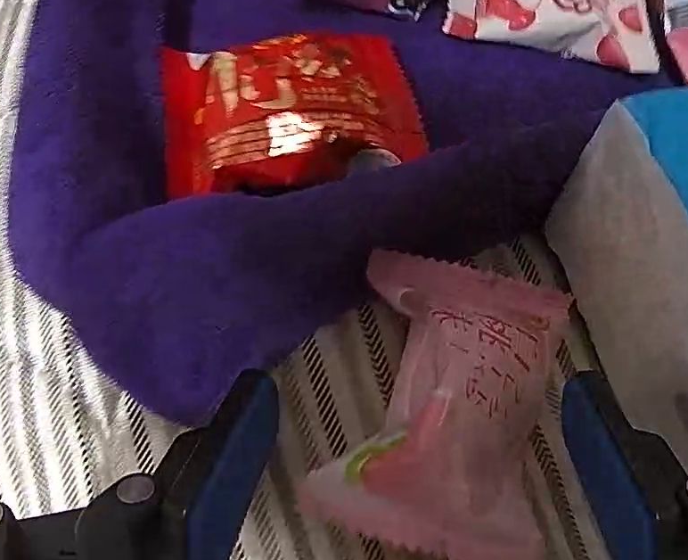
Input: Compare the depth of the point at 497,10 and the point at 206,350. Which is farther? Answer in a sentence.
Output: Of the point at 497,10 and the point at 206,350, the camera is farther from the point at 497,10.
Input: Which sits further from the lens, the point at 82,184 or the purple towel seen at 118,67? Answer in a sentence.
Output: Of the purple towel seen at 118,67 and the point at 82,184, the one farther from the camera is the purple towel seen at 118,67.
Input: Which is at less depth: the red packet seen at 288,120 or the point at 218,490? Answer in a sentence.
Output: Of the red packet seen at 288,120 and the point at 218,490, nearest the camera position is the point at 218,490.
Input: how far between the purple towel seen at 118,67 and the point at 497,10
Answer in a sentence.
Output: Between the purple towel seen at 118,67 and the point at 497,10, the distance is 122mm.
Input: What is the direct line distance between the red packet seen at 288,120 and the point at 249,259? Answer in a sentence.
Output: As the crow flies, the red packet seen at 288,120 to the point at 249,259 is 41mm.
Input: how far away is the point at 249,259 from the camera in this shot
Tell me briefly.
Output: Measured from the camera, the point at 249,259 is 106mm away.
Input: How far does the point at 220,348 sit from the point at 225,375? Answer in a sentence.
Output: As the crow flies, the point at 225,375 to the point at 220,348 is 10mm.
Input: What depth does the camera see the point at 225,375 at? Tell me briefly.
Output: The point at 225,375 appears at a camera distance of 122mm.
